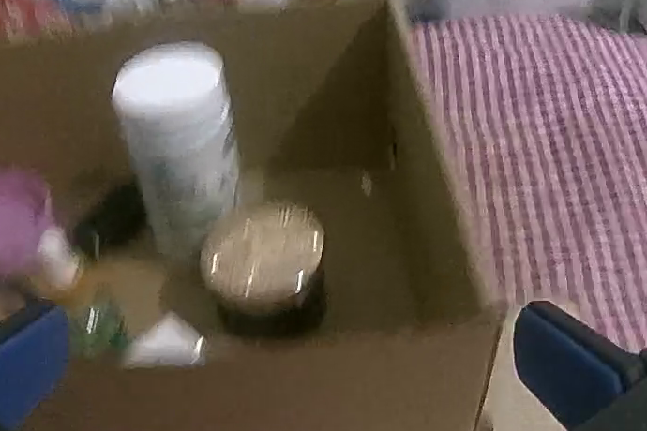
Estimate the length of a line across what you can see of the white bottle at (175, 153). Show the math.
Real span ≈ 4.9 cm
Edges: (133, 162), (235, 142)
Apparent span = √((235 - 133)² + (162 - 142)²) = 104 px
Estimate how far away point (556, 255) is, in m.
0.339
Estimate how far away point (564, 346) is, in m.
0.105
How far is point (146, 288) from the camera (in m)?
0.371
